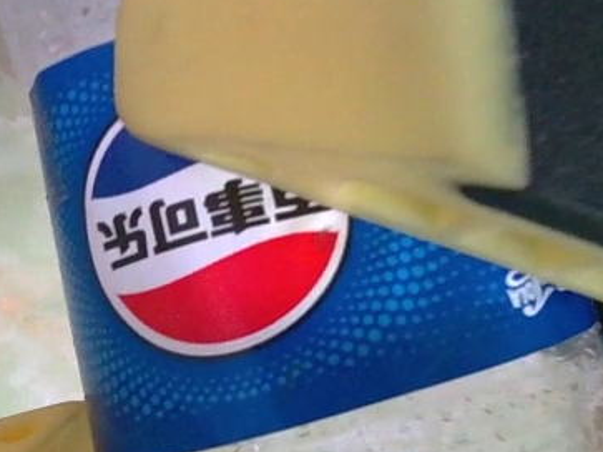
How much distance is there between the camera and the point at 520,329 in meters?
0.061

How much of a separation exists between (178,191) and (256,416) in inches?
0.84

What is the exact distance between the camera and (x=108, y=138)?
0.213ft

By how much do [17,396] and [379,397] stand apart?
21.3 cm

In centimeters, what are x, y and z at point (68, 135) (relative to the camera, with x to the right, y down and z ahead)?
(-2.4, -0.9, 6.8)

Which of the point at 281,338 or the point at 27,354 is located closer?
the point at 281,338

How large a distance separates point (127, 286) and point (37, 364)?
20.3 cm

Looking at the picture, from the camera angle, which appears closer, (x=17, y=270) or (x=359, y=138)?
(x=359, y=138)

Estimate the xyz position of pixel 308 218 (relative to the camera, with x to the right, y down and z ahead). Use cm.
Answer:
(0.1, -0.1, 5.9)

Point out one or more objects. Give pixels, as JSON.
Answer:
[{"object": "clear plastic bottle", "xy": [354, 293]}]

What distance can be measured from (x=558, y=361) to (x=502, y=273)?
12mm

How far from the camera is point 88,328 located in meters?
0.068

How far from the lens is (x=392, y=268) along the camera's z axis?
59 mm

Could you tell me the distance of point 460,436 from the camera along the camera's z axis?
0.059m

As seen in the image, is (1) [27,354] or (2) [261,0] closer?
(2) [261,0]

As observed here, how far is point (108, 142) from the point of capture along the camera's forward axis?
65 millimetres

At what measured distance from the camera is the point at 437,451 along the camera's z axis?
5.8 centimetres

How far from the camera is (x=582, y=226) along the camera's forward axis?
1.59 inches
